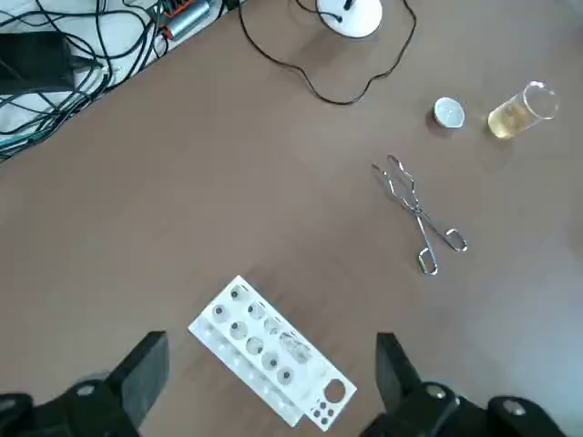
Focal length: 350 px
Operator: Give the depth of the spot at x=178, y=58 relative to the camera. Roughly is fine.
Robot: 62 centimetres
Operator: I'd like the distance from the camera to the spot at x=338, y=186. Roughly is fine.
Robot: 64 centimetres
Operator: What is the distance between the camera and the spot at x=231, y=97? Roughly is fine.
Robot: 63 centimetres
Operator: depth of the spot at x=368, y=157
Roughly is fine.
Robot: 66 centimetres
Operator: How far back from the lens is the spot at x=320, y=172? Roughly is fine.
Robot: 64 centimetres
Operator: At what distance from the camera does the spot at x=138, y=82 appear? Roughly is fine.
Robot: 60 centimetres
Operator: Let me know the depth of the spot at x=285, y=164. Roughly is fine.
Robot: 62 centimetres
